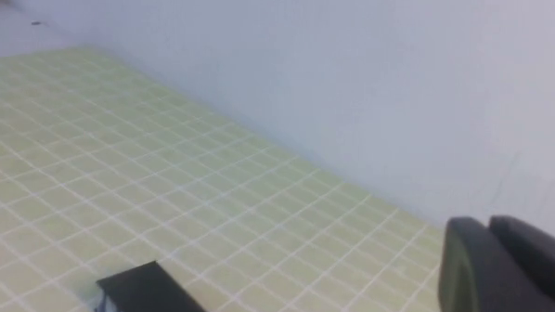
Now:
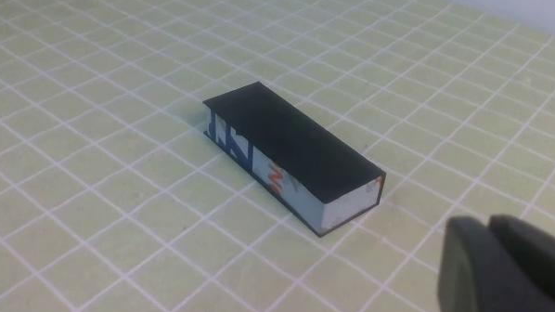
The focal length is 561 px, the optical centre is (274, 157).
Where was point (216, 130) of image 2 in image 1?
[106, 310]
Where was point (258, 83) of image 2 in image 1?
[153, 262]
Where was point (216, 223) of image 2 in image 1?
out of view
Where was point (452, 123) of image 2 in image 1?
[333, 310]
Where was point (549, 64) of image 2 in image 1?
[421, 252]
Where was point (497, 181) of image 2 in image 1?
out of view
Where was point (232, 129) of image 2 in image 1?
out of view
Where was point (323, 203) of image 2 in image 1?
out of view
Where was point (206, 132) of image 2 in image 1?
[96, 309]
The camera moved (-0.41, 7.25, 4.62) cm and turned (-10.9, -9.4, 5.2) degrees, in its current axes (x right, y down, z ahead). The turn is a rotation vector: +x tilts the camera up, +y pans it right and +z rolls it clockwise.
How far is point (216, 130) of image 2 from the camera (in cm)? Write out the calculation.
Same point in image 1: (106, 310)
Lens distortion: small
Corrected for the turn = (106, 310) rotated by (10.9, 9.4, -5.2) degrees = (215, 206)
Disparity in y = 206 - 130 = 76 px
Pixels from centre = 206 - 157 = 49 px
Depth = (focal length · move down - pixels from centre · move ahead) / disparity = (561 · 7.25 - 49 · 4.62) / 76 = (4067.25 - 226.38) / 76 = 3840.87 / 76 = 50.5 cm
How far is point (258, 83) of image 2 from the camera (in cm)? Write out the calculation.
Same point in image 1: (153, 262)
Lens distortion: small
Corrected for the turn = (153, 262) rotated by (10.9, 9.4, -5.2) degrees = (253, 159)
Disparity in y = 159 - 83 = 76 px
Pixels from centre = 159 - 157 = 2 px
Depth = (focal length · move down - pixels from centre · move ahead) / disparity = (561 · 7.25 - 2 · 4.62) / 76 = (4067.25 - 9.24) / 76 = 4058.01 / 76 = 53.4 cm
